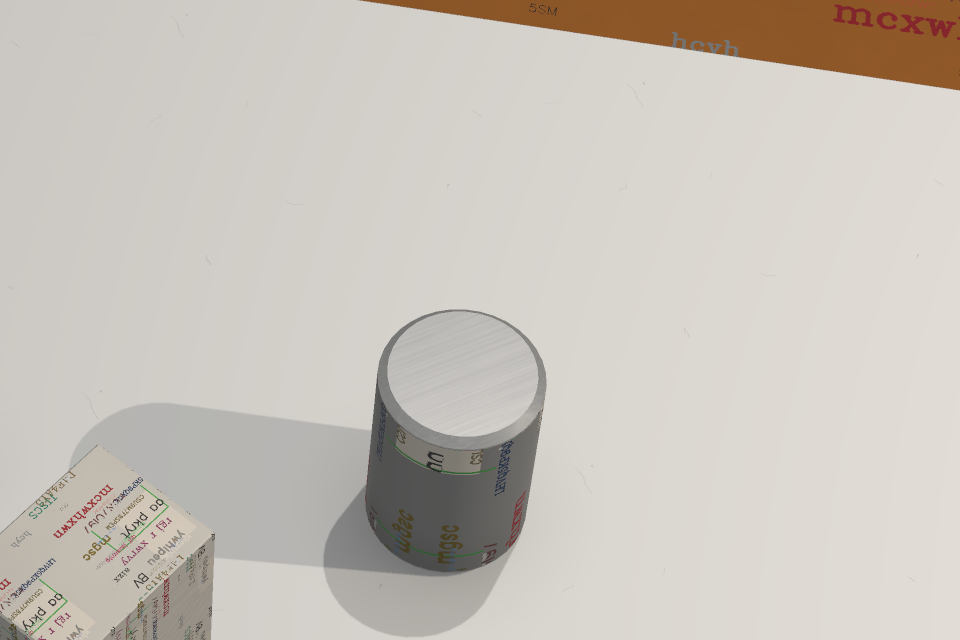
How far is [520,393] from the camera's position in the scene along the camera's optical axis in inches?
64.74

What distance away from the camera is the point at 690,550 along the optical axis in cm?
173.5

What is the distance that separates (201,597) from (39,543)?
78mm

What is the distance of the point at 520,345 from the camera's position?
165.9 centimetres

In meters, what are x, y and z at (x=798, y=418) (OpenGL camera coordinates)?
(0.150, -0.046, -1.782)

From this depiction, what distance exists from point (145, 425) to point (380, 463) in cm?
13.5

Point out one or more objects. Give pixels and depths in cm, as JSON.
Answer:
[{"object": "can", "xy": [454, 439], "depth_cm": 162.9}]

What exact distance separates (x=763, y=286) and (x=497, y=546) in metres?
0.209

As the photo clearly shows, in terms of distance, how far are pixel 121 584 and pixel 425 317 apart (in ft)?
0.757

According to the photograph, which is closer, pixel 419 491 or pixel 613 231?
pixel 419 491

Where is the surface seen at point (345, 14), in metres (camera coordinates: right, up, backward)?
(-0.068, 0.153, -1.902)

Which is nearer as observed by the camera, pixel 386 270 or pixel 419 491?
pixel 419 491

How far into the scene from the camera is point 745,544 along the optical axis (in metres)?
1.739

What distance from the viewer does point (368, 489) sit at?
5.618 ft

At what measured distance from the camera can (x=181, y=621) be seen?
1542mm

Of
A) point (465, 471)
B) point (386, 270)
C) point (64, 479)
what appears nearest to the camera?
point (64, 479)

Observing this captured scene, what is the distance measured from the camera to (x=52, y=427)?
1.747 meters

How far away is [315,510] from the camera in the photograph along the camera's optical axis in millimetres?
1732
